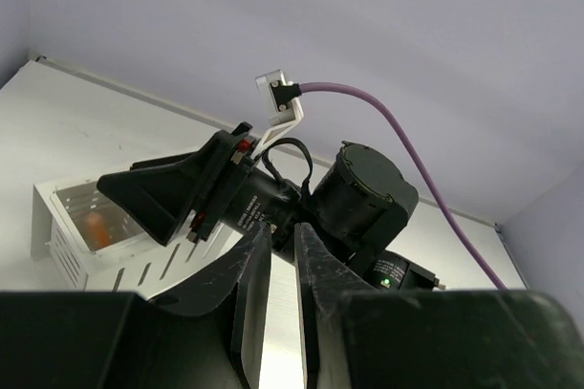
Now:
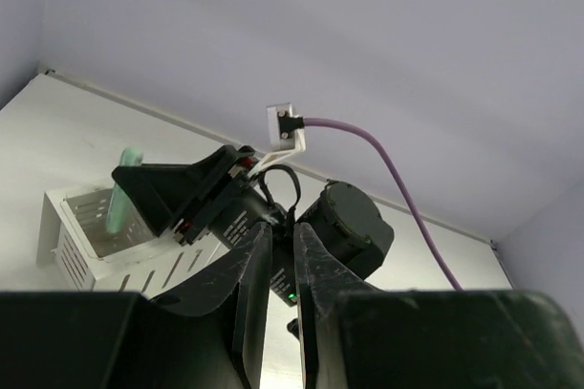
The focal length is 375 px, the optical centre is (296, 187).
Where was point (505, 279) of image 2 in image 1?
[509, 262]
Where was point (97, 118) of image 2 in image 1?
[90, 106]
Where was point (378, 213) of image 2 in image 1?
moved
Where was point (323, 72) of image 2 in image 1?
[322, 53]
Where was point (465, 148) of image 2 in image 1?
[468, 130]
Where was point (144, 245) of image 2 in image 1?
[139, 237]
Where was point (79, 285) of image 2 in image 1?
[75, 280]
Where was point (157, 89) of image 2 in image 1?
[151, 75]
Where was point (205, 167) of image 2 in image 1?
moved
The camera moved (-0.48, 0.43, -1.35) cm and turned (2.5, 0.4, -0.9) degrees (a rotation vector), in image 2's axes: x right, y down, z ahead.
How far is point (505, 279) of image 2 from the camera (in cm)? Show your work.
Same point in image 1: (509, 262)
Lens distortion: small
With the camera's turn undone = (509, 262) rotated by (-2.5, -0.4, 0.9) degrees = (506, 282)
Parallax in y = 282 − 279 = 3 px, too small to triangulate
Estimated depth ≈ 92.6 cm
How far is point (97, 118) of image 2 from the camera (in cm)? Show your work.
Same point in image 1: (90, 106)
Lens distortion: small
With the camera's turn undone = (90, 106) rotated by (-2.5, -0.4, 0.9) degrees = (90, 119)
Parallax in x = 90 − 97 = -7 px, too small to triangulate
Estimated depth ≈ 62.4 cm
